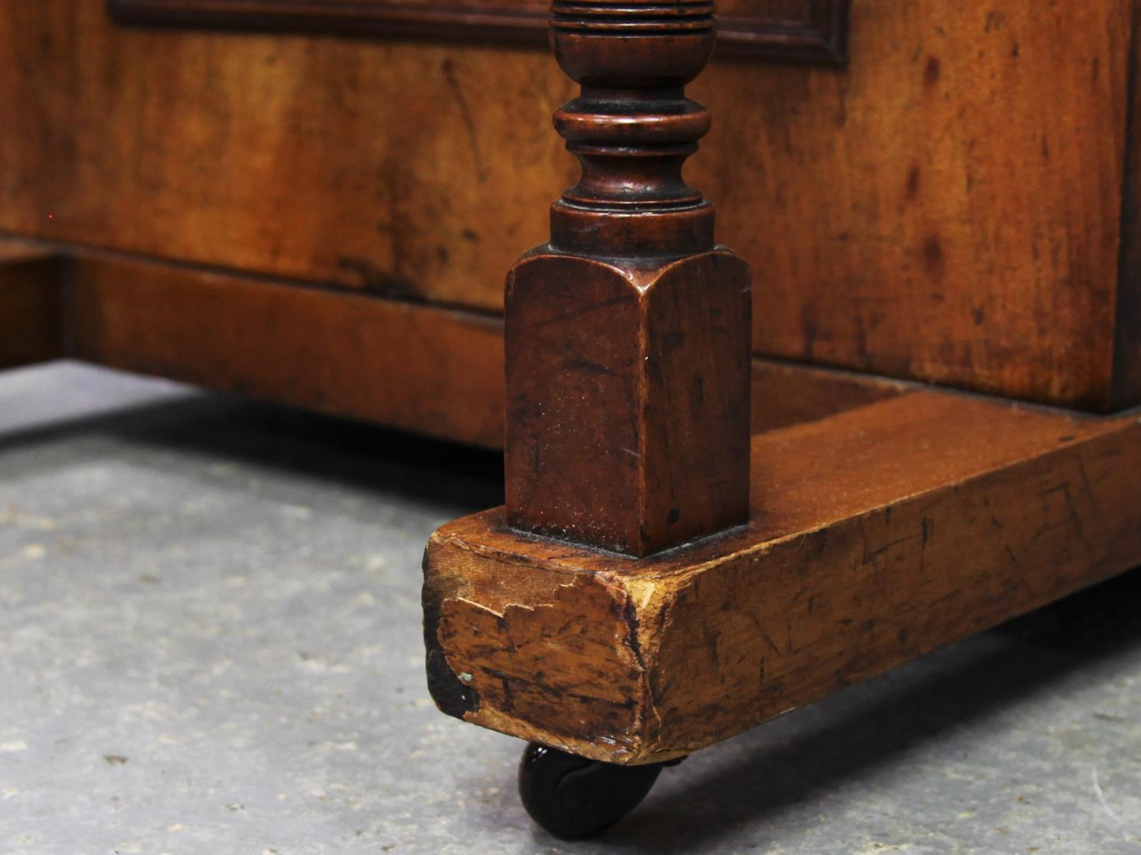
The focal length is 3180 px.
> I'm curious how long the caster wheel at (x=580, y=791) is. Answer in a sentence.
The estimate for the length of the caster wheel at (x=580, y=791) is 36 mm.
> Estimate the distance between the camera and the caster wheel at (x=580, y=791). Answer in a sentence.
The depth of the caster wheel at (x=580, y=791) is 860 mm.
> How wide is the caster wheel at (x=580, y=791), so I know how far to open the claw? Answer in a sentence.
For the caster wheel at (x=580, y=791), the width is 22 mm.
